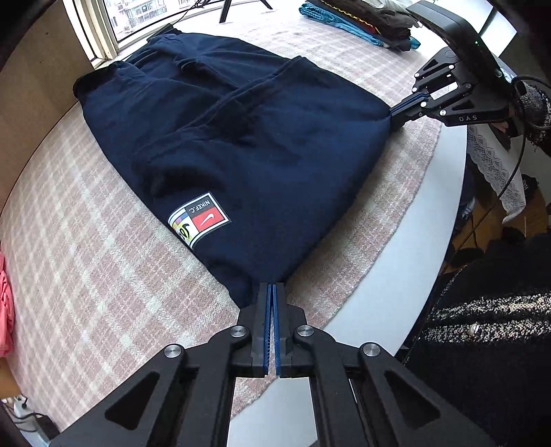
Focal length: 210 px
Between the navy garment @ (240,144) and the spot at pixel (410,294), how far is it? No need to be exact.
8 in
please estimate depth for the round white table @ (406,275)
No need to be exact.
6 in
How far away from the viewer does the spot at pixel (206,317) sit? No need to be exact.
6 in
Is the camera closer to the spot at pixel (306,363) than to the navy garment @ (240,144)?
yes
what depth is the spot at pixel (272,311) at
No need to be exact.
4 in
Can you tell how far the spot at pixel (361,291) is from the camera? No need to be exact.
6 in
